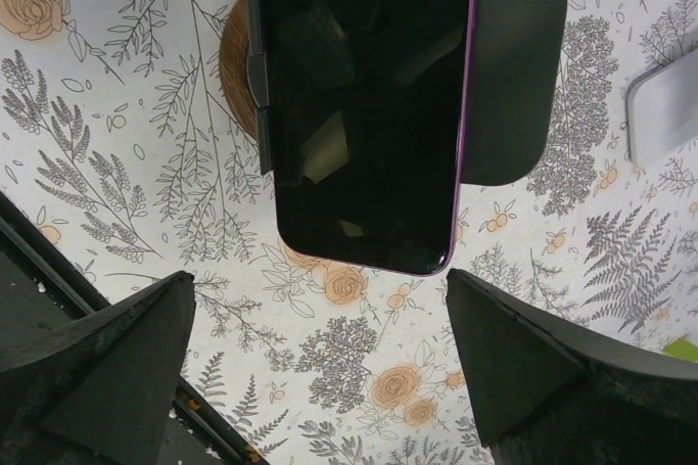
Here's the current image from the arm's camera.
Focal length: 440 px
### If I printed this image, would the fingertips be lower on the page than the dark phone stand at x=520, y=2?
yes

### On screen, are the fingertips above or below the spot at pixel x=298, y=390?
above

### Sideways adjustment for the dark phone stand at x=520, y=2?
2.3 inches to the right

